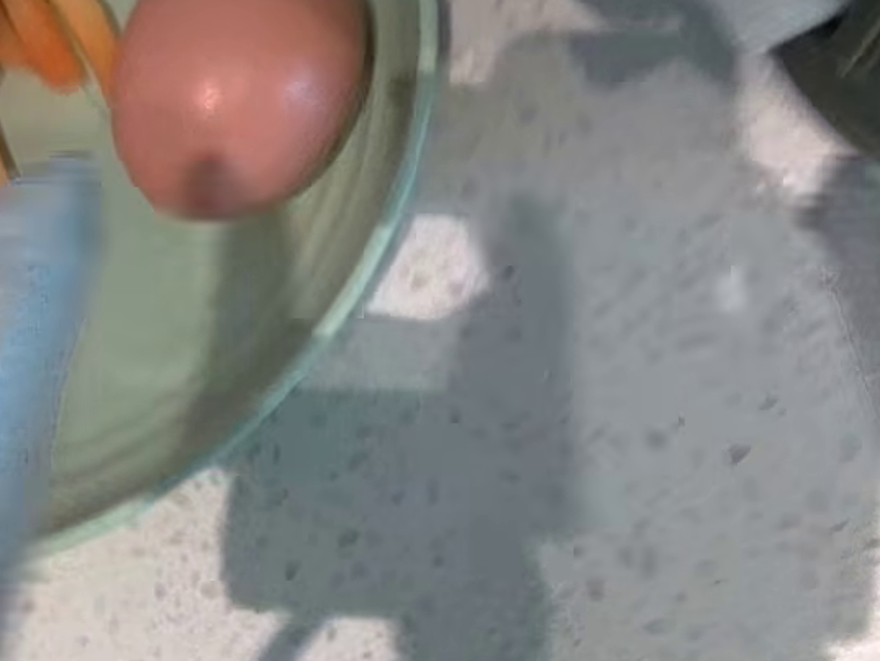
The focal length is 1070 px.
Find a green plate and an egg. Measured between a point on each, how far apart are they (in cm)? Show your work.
Green plate: pixel (228, 297), depth ≈ 21.6 cm
Egg: pixel (236, 97), depth ≈ 18.5 cm
Gap across the image ≈ 3.7 cm
Depth gap = 21.6 − 18.5 = 3.1 cm
Distance = √(gap across the image² + depth gap²) = √(3.7² + 3.1²) = 4.8 cm
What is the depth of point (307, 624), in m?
0.192
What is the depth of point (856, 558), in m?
0.178
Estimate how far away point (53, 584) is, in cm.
20.5
